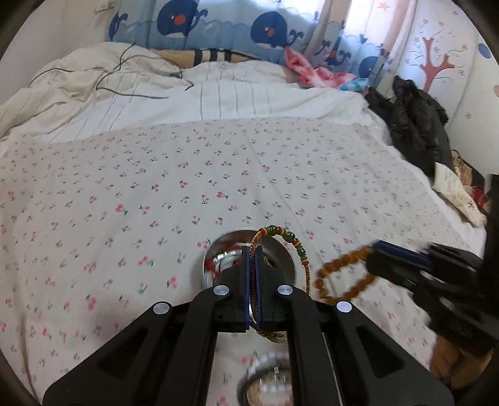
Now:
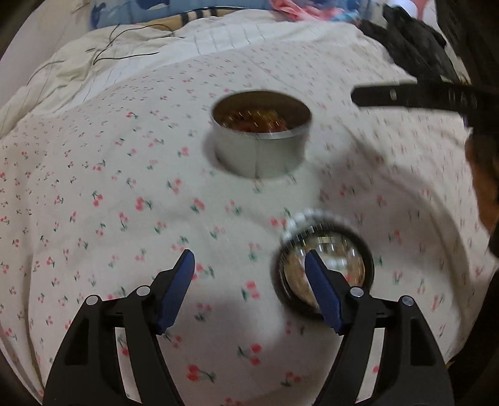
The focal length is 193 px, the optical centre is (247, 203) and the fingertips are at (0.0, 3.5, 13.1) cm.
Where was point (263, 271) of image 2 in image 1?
[232, 392]
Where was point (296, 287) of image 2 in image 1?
[253, 403]
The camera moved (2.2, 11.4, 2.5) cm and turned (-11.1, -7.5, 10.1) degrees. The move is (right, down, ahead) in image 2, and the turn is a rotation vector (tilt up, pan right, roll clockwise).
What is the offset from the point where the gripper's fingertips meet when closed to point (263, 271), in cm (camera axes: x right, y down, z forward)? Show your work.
Same point in image 1: (232, 392)
Lens distortion: too large to triangulate
Estimated depth: about 13.3 cm
Right of the camera: about 1.2 cm
Down from the camera: about 5.0 cm
Offset = (right, down, depth) - fingertips = (1.2, 5.0, 13.3) - (0.0, 3.5, 13.1) = (1.2, 1.5, 0.2) cm
Would the fingertips close on that exact spot? maybe
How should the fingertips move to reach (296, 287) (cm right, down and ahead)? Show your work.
Same point in image 1: (253, 403)
Lens distortion: too large to triangulate
Estimated depth: about 12.1 cm
Right of the camera: about 3.3 cm
Down from the camera: about 5.8 cm
Offset = (right, down, depth) - fingertips = (3.3, 5.8, 12.1) - (0.0, 3.5, 13.1) = (3.3, 2.3, -1.0) cm
Would the fingertips close on that exact spot? no
